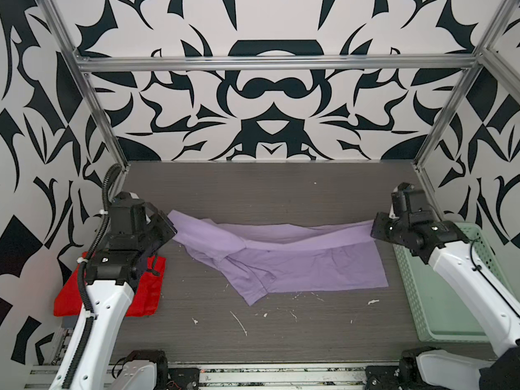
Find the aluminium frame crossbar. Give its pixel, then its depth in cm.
(279, 62), 91.4 cm
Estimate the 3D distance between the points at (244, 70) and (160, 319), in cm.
78.2
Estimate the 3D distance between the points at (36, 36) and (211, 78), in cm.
46.8
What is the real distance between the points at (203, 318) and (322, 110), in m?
0.78
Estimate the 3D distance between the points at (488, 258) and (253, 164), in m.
0.83
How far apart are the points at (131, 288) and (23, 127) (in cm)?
53.3
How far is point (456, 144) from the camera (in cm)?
106.3
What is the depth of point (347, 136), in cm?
119.4
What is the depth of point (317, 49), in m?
0.94
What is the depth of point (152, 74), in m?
1.00
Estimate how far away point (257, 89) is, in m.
1.05
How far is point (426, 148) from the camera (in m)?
1.20
